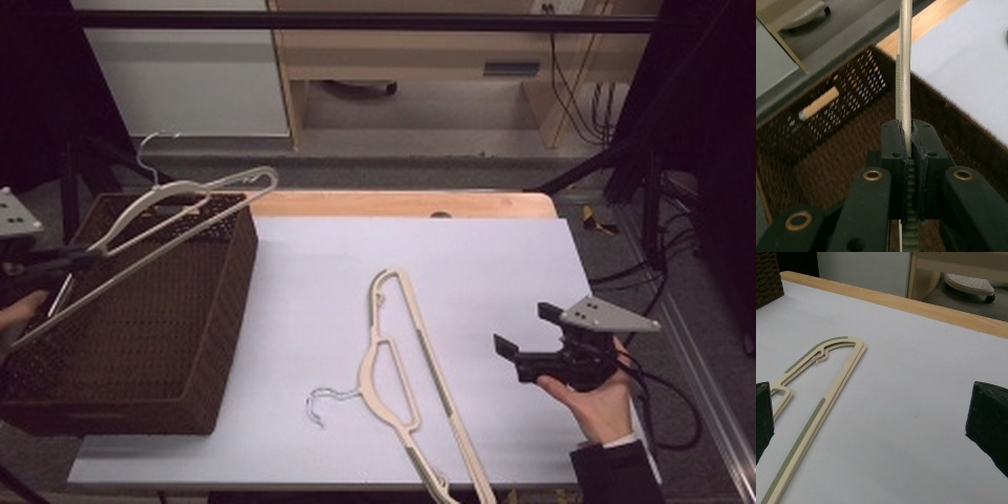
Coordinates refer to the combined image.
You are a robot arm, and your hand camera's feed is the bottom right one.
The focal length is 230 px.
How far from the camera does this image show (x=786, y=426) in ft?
0.841

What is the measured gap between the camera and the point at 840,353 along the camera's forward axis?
36.0cm

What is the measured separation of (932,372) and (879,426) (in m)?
0.121

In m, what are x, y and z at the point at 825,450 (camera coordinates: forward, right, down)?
(0.239, -0.061, 0.077)

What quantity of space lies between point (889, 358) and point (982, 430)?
0.868 feet

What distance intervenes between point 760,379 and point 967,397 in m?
0.282

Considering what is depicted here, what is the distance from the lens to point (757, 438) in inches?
3.00

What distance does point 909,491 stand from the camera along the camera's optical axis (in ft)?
0.708

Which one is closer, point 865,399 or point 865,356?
point 865,399

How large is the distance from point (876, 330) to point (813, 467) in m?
0.262

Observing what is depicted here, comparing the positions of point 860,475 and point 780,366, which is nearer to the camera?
point 860,475

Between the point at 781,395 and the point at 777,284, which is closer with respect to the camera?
the point at 781,395

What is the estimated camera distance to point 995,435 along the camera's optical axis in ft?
0.295

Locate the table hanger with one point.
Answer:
[821, 382]

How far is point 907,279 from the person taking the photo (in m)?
1.476

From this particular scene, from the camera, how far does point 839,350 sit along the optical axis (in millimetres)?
365

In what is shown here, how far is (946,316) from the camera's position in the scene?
485 mm

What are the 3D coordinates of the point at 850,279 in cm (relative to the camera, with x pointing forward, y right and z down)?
(165.3, -23.7, -72.1)
